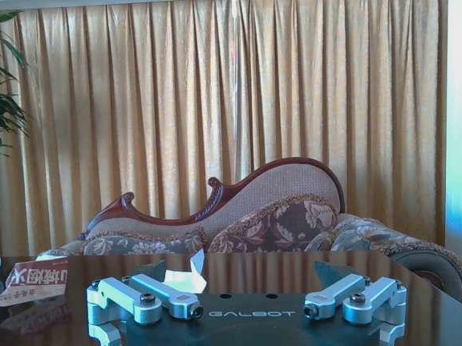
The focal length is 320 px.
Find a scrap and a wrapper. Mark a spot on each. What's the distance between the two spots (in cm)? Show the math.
Scrap: at (187, 277), depth ≈ 60.2 cm
Wrapper: at (33, 277), depth ≈ 55.6 cm
Offset across the image ≈ 27.0 cm
Depth offset = 60.2 - 55.6 = 4.6 cm
Total distance = √(offset across the image² + depth offset²) = √(27.0² + 4.6²) = 27.4 cm
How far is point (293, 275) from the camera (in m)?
0.638
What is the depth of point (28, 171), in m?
2.570
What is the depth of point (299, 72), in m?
2.462
